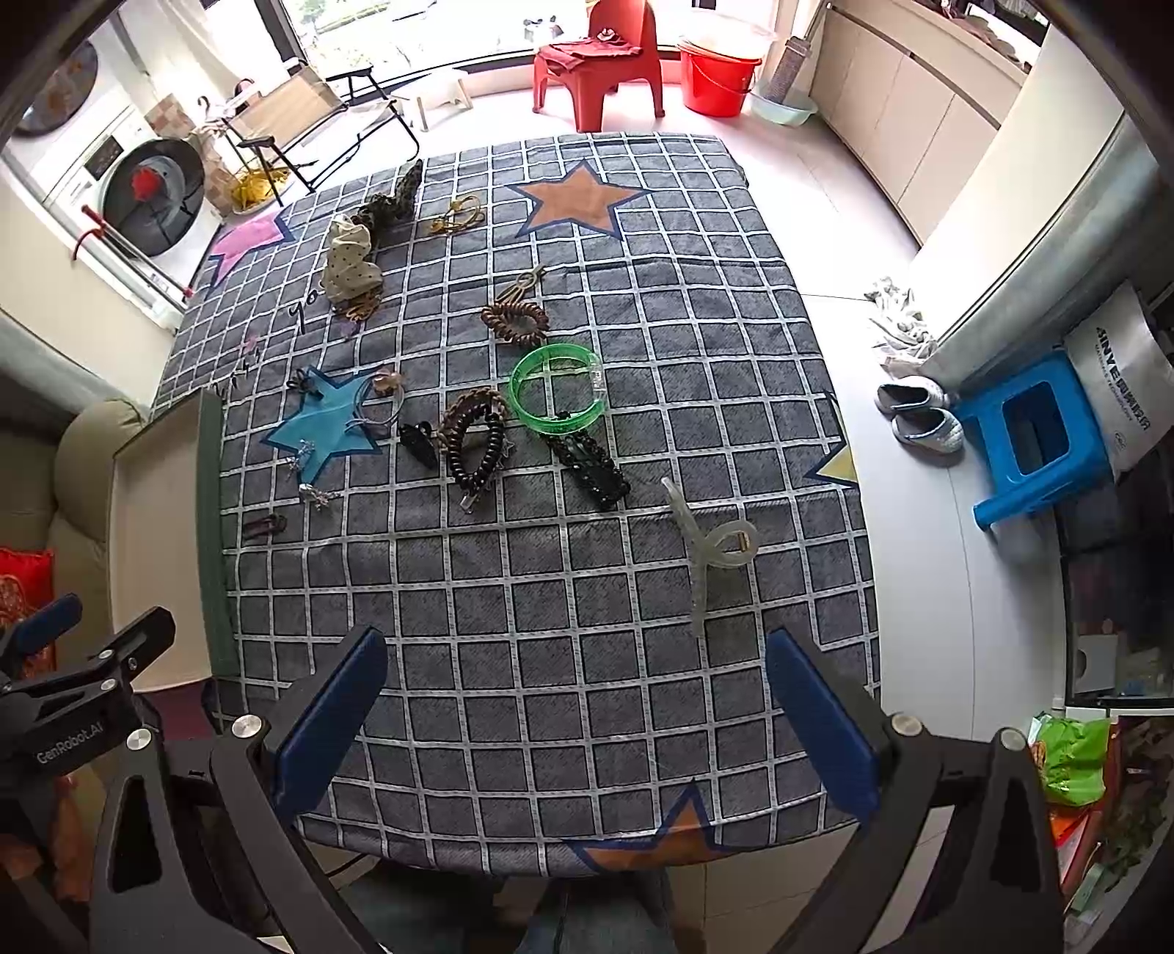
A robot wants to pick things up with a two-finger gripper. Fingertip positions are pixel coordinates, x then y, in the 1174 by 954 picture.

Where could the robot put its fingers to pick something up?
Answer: [[657, 560], [760, 511]]

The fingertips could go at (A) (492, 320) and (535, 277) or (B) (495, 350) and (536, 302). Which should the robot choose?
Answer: B

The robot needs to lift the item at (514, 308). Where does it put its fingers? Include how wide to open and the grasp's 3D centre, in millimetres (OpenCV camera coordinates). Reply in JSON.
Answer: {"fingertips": [[484, 348], [546, 302]], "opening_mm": 69, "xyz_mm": [-50, -150, 362]}

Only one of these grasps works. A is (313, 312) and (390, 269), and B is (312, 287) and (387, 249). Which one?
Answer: B

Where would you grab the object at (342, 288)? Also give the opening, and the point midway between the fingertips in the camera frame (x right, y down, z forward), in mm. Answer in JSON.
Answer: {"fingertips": [[316, 268], [380, 253]], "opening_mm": 80, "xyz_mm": [-232, -246, 372]}

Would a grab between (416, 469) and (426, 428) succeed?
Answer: Yes

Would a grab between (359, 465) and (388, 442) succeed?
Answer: No

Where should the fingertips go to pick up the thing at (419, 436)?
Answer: [[385, 458], [459, 434]]

